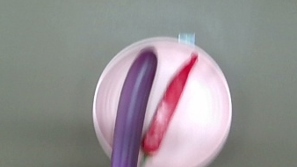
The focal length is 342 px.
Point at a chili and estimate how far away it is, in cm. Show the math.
Pixel: (167, 112)
Opposite edges: (146, 155), (187, 60)
Size in the image = √((187 - 146)² + (155 - 60)²) = 103 px
Real size ≈ 14.6 cm
Depth = focal length × real size / size in the image = 342 × 14.6 / 103 = 48.5 cm
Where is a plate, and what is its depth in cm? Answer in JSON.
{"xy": [206, 133], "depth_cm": 50.0}
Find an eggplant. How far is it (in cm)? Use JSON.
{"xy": [132, 125], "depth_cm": 43.9}
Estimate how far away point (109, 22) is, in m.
0.506
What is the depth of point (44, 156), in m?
0.519
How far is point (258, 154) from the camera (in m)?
0.508
